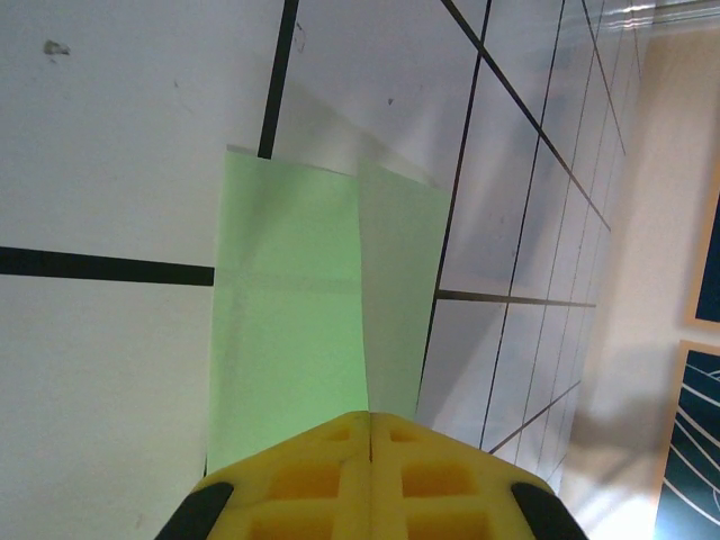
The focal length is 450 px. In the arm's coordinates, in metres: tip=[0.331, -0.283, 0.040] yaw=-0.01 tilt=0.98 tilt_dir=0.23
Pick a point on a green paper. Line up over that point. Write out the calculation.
Green paper: at (294, 326)
Spot straight below the gripper: (267, 394)
Error right in the picture ≈ 0.010 m
Error up in the picture ≈ 0.014 m
Picture right, in the arm's axes = (cos(yaw), sin(yaw)) = (cos(-0.01), sin(-0.01)) = (1.000, -0.010)
Picture up, in the arm's axes = (-sin(yaw), cos(yaw)) = (0.010, 1.000)
Move = error right × picture right + error up × picture up = 0.010 × (1.000, -0.010) + 0.014 × (0.010, 1.000) = (0.010, 0.014) m
Goal = tip + move = (0.331, -0.283) + (0.010, 0.014) = (0.341, -0.269) m
Distance to move = √(0.010² + 0.014²) = 0.017 m
Lined up before moving (within 0.02 m)? 0.017 < 0.02, so yes
